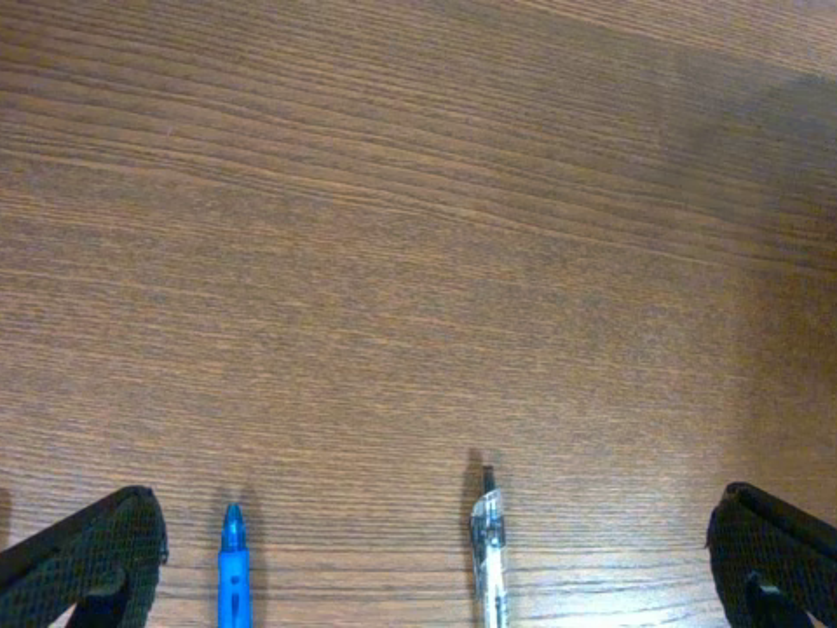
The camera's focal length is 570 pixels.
how much left or right till im lined up with the blue pen near (x=232, y=539)
[1] 81 millimetres to the left [2] 81 millimetres to the right
Answer: [1] 81 millimetres to the left
Hand frame: the blue pen near (x=232, y=539)'s up/down offset from the tool axis?
[1] 99 millimetres down [2] 99 millimetres up
Answer: [1] 99 millimetres down
